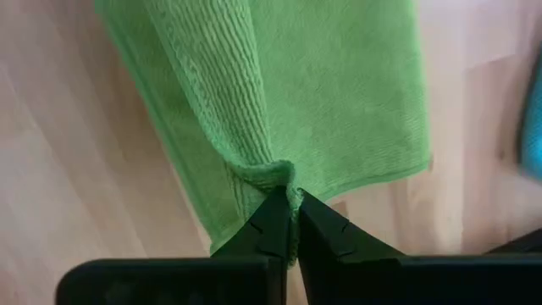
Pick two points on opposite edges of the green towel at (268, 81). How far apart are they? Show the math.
True size ≈ 13.7 cm
Edge pixels: (156, 125), (415, 24)
Size in pixels = √((415 − 156)² + (125 − 24)²) = 278 px
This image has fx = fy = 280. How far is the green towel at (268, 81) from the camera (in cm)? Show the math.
Distance = focal length × true size / size in pixels = 280 × 13.7 / 278 = 13.8 cm
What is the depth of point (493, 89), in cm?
17.0
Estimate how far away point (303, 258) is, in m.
0.088
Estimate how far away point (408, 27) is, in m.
0.138
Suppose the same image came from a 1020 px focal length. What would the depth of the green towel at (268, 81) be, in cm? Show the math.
Distance = focal length × true size / size in pixels = 1020 × 13.7 / 278 = 50.3 cm
